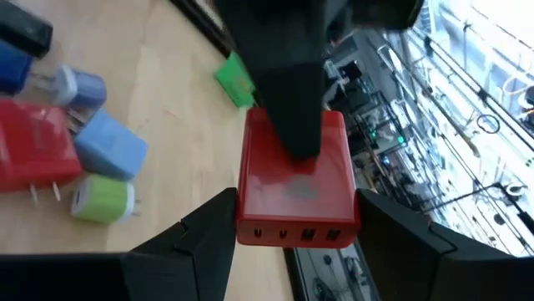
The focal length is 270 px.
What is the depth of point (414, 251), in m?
0.067
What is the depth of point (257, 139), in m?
0.106
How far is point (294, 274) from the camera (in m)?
0.432
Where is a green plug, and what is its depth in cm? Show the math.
Pixel: (103, 201)
Edge pixels: (100, 222), (107, 177)
Span in the image = √((107 - 100)² + (222 - 177)²) = 46 px
Actual span ≈ 3.5 cm
Depth = focal length · actual span / span in the image = 270 · 3.5 / 46 = 20.5 cm
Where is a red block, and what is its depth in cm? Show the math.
Pixel: (299, 182)
Edge pixels: (239, 175), (354, 181)
Span in the image = √((354 - 239)² + (181 - 175)²) = 115 px
Actual span ≈ 4.2 cm
Depth = focal length · actual span / span in the image = 270 · 4.2 / 115 = 9.9 cm
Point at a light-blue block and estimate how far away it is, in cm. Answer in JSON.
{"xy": [110, 148], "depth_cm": 22.6}
